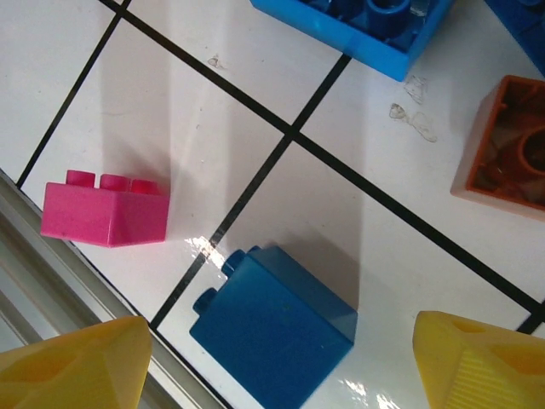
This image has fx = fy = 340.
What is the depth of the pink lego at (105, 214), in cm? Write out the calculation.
Real span ≈ 2.6 cm
Edges: (101, 246), (110, 175)
Span in the image = √((110 - 101)² + (246 - 175)²) = 72 px
Distance = focal length · real span / span in the image = 340 · 2.6 / 72 = 12.3 cm
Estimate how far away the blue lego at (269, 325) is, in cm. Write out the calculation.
Real span ≈ 3.8 cm
Edges: (223, 285), (327, 374)
Span in the image = √((327 - 223)² + (374 - 285)²) = 137 px
Distance = focal length · real span / span in the image = 340 · 3.8 / 137 = 9.4 cm
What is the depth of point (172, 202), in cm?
14.0
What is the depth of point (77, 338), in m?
0.075
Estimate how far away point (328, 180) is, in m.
0.122
